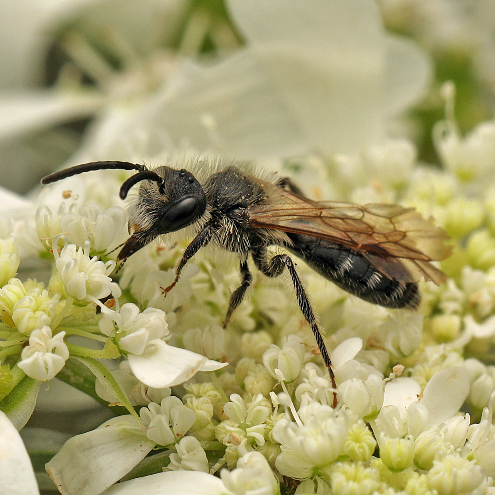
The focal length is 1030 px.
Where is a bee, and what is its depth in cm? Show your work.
Pixel: (282, 221)
Endpoints: (44, 177), (442, 275)
Size in pixels = sqrt((442 - 44)^2 + (275 - 177)^2) = 410 px
Physical size: about 1.2 cm
Distance from the camera = focal length * physical size / size in pixels = 1030 * 1.2 / 410 = 3.0 cm
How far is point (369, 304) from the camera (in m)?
0.03
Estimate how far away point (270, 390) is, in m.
0.03
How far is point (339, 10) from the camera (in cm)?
3.8
